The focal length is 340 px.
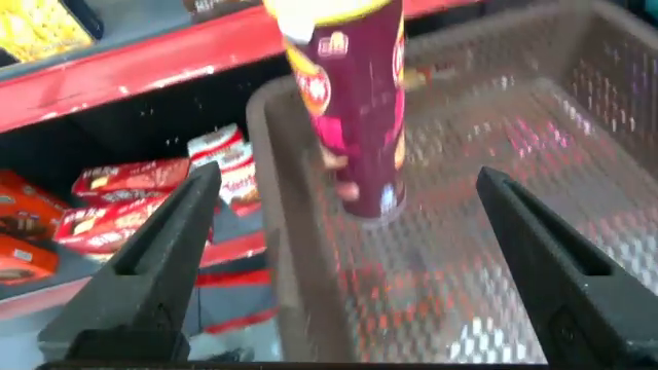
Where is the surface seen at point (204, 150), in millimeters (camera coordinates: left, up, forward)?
(227, 62, 618)

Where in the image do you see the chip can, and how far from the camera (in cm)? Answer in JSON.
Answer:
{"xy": [350, 103], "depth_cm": 19.7}

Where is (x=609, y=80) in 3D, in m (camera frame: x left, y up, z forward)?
(-0.278, 0.102, 0.327)

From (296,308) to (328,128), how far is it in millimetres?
124

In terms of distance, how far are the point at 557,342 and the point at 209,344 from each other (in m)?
1.101

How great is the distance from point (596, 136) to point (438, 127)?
15.5 centimetres

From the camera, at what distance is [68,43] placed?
30.3 centimetres

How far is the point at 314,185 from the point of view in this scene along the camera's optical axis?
1.173 feet

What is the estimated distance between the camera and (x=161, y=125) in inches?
26.61

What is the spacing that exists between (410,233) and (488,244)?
2.77 inches

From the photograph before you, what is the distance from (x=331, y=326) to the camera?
26.5 centimetres

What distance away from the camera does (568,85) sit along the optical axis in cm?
36.2

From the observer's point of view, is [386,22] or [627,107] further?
[627,107]

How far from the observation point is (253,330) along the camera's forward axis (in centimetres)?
101.4

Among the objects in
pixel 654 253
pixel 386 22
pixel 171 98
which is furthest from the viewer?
pixel 171 98

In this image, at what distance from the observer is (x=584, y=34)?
0.339 metres

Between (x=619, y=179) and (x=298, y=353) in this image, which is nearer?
(x=298, y=353)

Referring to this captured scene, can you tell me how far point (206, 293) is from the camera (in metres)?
1.026
